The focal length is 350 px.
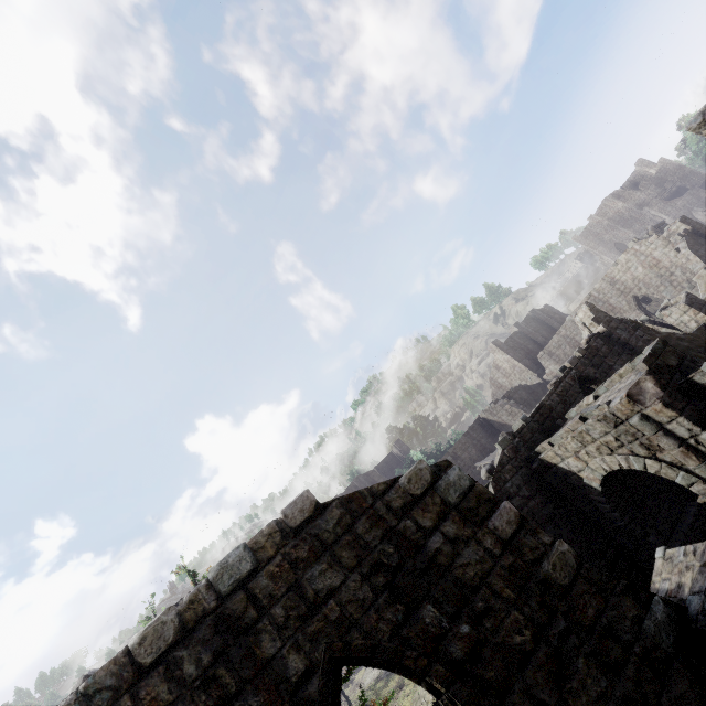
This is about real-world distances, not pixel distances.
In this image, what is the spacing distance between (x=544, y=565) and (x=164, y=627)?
5.57 m

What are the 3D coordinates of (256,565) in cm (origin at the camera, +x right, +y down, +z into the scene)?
(-144, 316, 526)

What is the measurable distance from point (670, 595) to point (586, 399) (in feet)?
22.9

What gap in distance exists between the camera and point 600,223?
7950 centimetres

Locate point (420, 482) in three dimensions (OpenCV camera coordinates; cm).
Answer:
(117, 223, 609)

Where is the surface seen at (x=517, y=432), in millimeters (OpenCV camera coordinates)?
(6384, 3096, 13664)

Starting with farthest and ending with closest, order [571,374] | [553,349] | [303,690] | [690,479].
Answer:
[553,349], [571,374], [690,479], [303,690]

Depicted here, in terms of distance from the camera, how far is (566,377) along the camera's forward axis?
51.1ft

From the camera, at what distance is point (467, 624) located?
5.00m

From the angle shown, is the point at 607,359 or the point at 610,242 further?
the point at 610,242

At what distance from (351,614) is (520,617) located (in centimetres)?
244

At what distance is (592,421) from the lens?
390 inches

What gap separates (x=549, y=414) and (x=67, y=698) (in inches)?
603

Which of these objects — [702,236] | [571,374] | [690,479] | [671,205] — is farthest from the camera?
[671,205]

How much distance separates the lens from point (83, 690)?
4.42 metres

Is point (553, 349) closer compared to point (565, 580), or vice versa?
point (565, 580)

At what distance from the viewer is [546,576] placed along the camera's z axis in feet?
17.7

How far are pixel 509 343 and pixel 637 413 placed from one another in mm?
37343

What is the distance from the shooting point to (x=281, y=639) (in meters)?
4.80

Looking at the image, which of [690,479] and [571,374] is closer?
[690,479]

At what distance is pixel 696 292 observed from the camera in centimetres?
2633

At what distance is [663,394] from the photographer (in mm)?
8367

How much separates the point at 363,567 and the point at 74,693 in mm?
3879
